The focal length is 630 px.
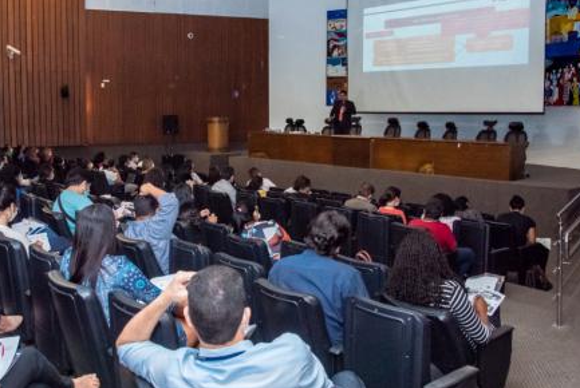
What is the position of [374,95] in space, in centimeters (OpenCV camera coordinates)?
(177, -209, 1339)

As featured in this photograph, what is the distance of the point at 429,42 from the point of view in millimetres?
12241

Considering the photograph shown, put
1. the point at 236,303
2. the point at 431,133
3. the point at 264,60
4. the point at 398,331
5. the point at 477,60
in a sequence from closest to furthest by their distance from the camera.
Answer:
the point at 236,303 < the point at 398,331 < the point at 477,60 < the point at 431,133 < the point at 264,60

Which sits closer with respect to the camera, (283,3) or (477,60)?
(477,60)

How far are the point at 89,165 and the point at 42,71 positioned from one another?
4.99 meters

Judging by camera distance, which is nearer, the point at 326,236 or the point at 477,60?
the point at 326,236

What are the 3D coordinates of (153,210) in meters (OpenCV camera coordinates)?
(-0.98, 0.12, 4.42)

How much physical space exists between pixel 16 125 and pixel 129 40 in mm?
3533

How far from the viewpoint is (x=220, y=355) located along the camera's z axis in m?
1.77

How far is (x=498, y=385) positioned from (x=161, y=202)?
2403mm

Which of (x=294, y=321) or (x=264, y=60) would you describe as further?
(x=264, y=60)

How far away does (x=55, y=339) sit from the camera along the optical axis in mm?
3289

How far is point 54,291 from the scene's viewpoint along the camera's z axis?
8.95 ft

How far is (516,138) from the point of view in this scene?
11.2 m

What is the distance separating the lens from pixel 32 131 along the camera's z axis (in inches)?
566

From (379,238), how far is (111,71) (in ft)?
37.7

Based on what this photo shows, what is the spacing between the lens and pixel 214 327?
5.92ft

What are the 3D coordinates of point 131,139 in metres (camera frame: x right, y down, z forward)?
(-4.04, -1.38, 15.65)

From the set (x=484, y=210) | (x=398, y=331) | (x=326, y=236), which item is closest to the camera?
(x=398, y=331)

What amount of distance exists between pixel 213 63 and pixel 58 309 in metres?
14.6

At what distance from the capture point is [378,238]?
5.75 meters

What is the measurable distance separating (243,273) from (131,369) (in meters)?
1.61

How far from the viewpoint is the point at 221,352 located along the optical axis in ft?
5.81
